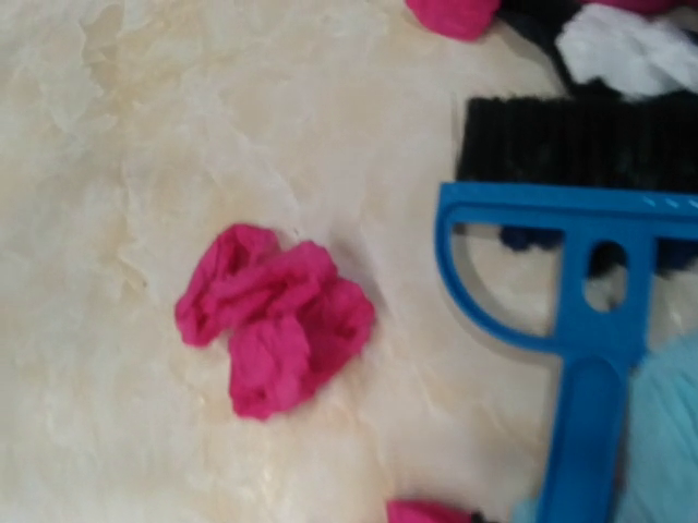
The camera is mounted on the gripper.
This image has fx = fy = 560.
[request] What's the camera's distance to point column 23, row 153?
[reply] 25.6 centimeters
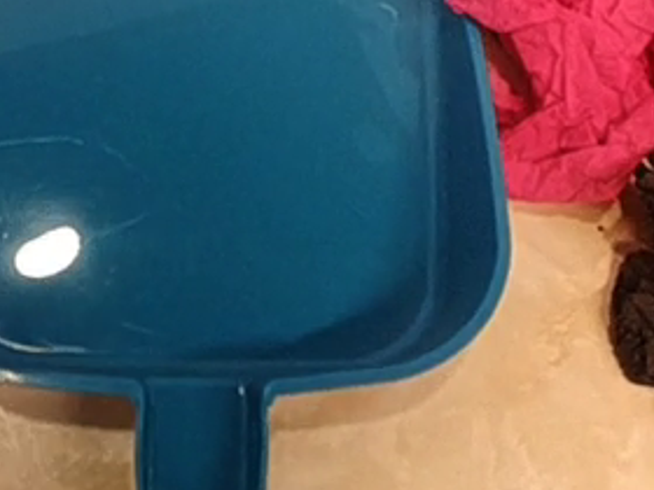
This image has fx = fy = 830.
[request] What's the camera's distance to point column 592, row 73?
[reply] 16.8 centimeters
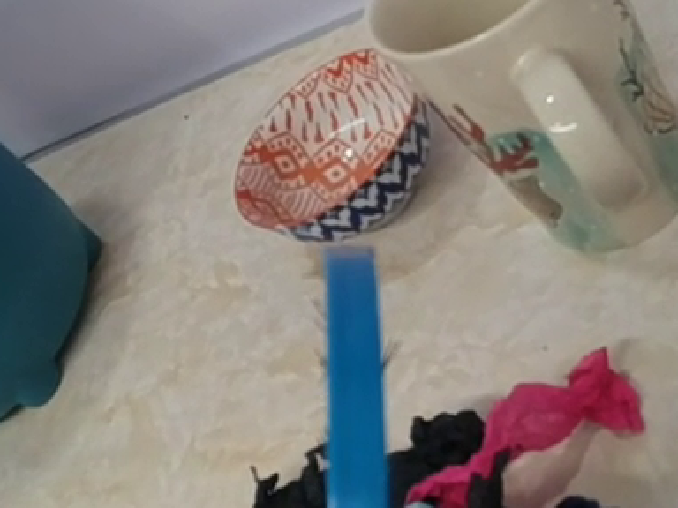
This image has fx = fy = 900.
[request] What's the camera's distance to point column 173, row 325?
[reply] 55.4 centimeters
